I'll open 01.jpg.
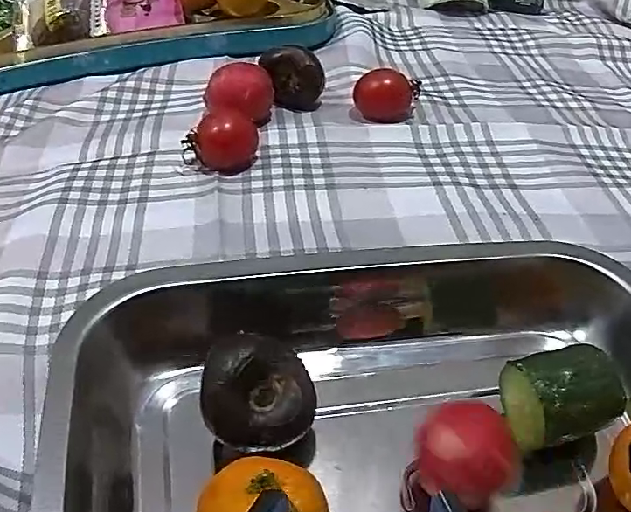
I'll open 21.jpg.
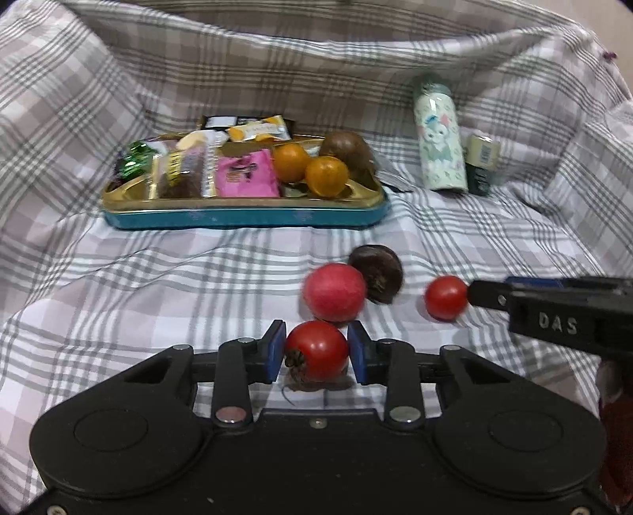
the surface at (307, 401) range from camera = 0.148m
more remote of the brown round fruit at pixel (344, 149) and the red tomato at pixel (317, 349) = the brown round fruit
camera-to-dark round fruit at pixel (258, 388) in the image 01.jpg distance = 0.225m
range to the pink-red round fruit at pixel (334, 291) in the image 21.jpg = 0.177m
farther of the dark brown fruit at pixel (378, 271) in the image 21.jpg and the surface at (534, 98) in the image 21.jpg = the surface at (534, 98) in the image 21.jpg
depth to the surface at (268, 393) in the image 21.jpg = 0.149m
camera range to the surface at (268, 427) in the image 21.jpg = 0.056m
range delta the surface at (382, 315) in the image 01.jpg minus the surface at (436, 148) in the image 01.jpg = -0.094m
